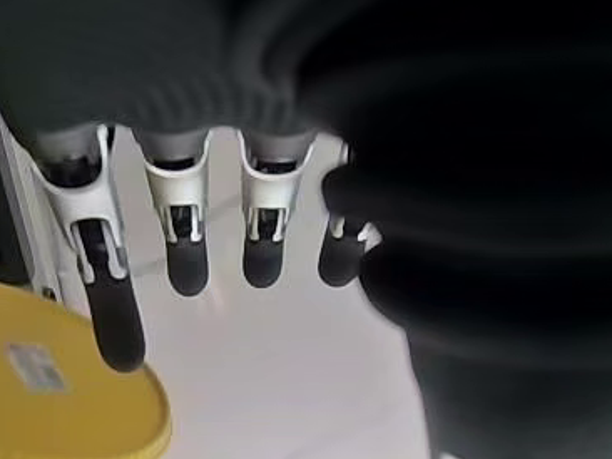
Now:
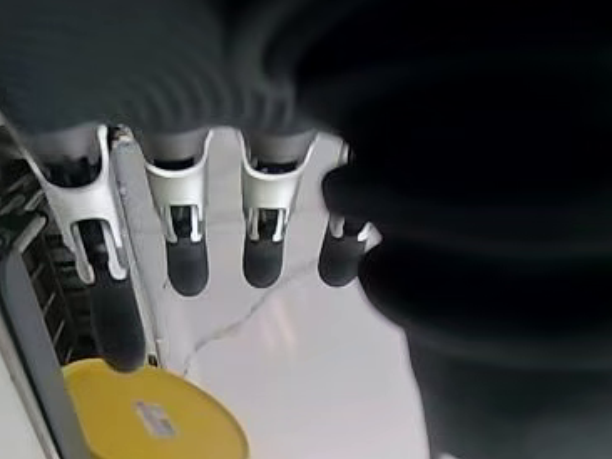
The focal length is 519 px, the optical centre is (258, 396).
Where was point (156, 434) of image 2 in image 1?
[34, 387]
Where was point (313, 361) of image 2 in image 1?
[249, 307]
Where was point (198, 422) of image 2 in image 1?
[99, 373]
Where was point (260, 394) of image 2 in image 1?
[185, 344]
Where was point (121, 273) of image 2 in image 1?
on the gripper
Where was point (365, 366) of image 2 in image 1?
[308, 316]
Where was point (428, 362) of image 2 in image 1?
on the gripper
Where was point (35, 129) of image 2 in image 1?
on the gripper
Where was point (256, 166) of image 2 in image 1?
on the gripper
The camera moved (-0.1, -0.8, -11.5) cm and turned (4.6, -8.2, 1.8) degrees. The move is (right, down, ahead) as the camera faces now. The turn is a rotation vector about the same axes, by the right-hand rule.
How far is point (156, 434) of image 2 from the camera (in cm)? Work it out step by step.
In image 1: (34, 387)
Lens distortion: small
With the camera's turn undone = (34, 387) rotated by (-4.6, 8.2, -1.8) degrees = (118, 434)
Disparity in x = 118 - 156 = -38 px
Pixels from centre = 118 - 258 = -140 px
Depth = (focal length * move right - pixels from centre * move ahead) / disparity = (519 * (-0.1) - (-140) * (-11.5)) / (-38) = (-51.9 - 1610) / (-38) = -1661.9 / (-38) = 43.7 cm
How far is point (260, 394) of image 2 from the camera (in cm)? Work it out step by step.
In image 1: (185, 344)
Lens distortion: small
With the camera's turn undone = (185, 344) rotated by (-4.6, 8.2, -1.8) degrees = (259, 387)
Disparity in y = 387 - 394 = -7 px, too small to triangulate
Depth by eye ≈ 85.5 cm
